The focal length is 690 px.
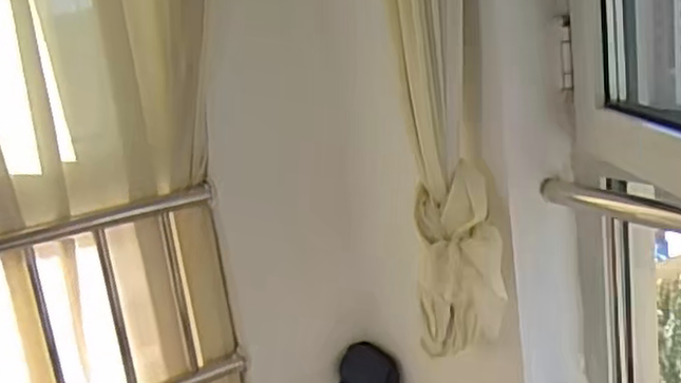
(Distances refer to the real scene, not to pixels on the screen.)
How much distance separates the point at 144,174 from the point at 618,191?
0.810 m

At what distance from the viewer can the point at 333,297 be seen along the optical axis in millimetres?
1413

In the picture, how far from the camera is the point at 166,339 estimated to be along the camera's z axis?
4.311 feet

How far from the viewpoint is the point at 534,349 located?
109.1 cm

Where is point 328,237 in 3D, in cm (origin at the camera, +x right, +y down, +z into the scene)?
(-2.3, 9.4, 139.7)

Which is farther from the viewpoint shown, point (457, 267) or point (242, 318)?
point (242, 318)

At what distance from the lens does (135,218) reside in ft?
4.116

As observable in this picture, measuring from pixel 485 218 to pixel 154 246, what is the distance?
61.9 centimetres

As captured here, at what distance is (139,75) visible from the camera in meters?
1.201

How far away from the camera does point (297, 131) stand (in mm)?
1333

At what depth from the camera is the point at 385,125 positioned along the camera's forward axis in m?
1.344

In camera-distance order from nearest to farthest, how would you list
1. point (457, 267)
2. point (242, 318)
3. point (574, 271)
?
point (457, 267)
point (574, 271)
point (242, 318)

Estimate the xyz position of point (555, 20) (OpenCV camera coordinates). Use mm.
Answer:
(310, -246, 980)

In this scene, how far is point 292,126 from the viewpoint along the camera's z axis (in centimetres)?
133.1

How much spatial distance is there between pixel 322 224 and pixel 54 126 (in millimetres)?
535

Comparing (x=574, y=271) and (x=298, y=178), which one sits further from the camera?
(x=298, y=178)

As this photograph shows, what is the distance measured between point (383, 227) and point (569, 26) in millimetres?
569

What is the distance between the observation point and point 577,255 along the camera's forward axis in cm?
108.9

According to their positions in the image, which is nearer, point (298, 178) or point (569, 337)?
point (569, 337)

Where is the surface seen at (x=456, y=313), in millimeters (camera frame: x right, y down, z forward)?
(182, 191, 1073)

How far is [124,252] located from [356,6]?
62.7 centimetres

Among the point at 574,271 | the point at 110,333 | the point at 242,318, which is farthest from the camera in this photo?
the point at 242,318

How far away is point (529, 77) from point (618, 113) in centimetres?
13.9
